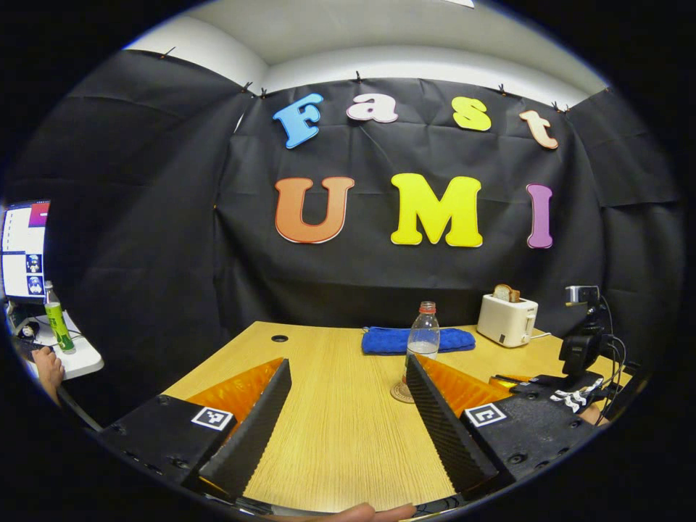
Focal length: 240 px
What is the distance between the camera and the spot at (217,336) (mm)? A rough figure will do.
about 769 millimetres

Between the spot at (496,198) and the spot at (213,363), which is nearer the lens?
the spot at (213,363)

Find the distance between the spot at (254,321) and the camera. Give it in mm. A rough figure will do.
about 843 millimetres

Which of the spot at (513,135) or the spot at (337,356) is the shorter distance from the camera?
the spot at (337,356)

